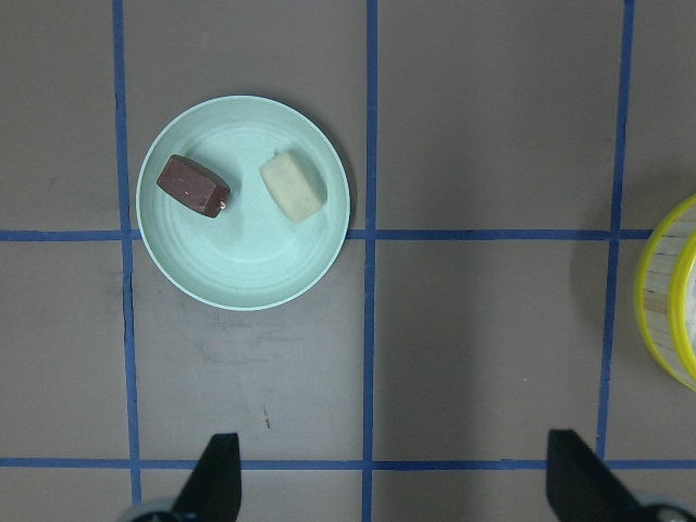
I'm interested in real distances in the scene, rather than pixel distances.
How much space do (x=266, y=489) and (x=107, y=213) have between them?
0.327 metres

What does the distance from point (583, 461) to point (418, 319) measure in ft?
1.259

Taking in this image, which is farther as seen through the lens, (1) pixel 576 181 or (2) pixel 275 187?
(1) pixel 576 181

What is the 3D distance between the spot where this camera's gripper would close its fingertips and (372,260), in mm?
348

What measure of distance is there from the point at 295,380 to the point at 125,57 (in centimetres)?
35.8

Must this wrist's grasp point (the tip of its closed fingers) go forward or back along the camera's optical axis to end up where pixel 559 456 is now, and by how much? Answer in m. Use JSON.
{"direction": "back", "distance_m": 0.023}

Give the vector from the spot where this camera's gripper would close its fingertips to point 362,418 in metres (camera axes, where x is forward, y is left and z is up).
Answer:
(0.359, 0.002, -0.105)

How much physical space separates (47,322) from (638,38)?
648 mm

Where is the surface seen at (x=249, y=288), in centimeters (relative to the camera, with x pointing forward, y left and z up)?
(49.7, 10.2, -2.8)

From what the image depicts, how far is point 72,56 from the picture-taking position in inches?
19.03

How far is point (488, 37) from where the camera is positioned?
48.1 centimetres

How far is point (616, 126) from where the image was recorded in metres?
0.489

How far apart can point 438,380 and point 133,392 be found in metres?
0.314

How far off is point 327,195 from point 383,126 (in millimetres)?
86

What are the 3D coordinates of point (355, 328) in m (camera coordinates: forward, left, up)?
(0.510, -0.002, -0.070)

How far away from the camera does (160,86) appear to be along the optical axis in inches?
19.14

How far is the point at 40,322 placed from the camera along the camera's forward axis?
51.0 cm

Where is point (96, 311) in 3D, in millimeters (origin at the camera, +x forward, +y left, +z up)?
(509, 260, -52)

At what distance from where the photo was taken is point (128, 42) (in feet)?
1.582

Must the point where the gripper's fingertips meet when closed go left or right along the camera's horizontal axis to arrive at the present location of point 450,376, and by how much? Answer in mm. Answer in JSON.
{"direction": "right", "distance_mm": 88}

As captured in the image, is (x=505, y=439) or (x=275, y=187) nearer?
(x=275, y=187)

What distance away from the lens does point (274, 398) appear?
51.8 cm

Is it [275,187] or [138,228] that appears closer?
[275,187]

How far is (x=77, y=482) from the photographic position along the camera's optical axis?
0.527 meters

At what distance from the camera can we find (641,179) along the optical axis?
49.4 centimetres
